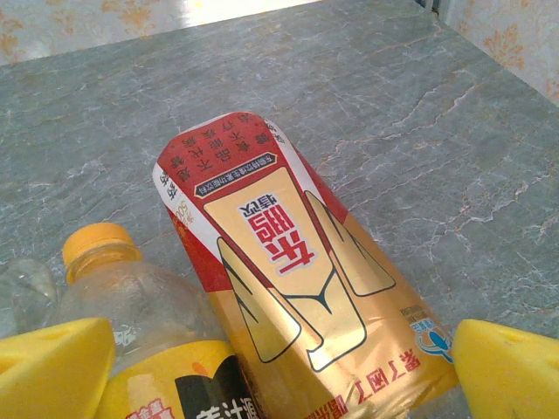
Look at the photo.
> If the orange-capped bottle seen at (131,323) were pushed to the left in the image, would it end up nearer the photo's centre?
no
> Should an alarm that triggers when the orange-capped bottle seen at (131,323) is right of the gripper in the camera view stay silent?
yes
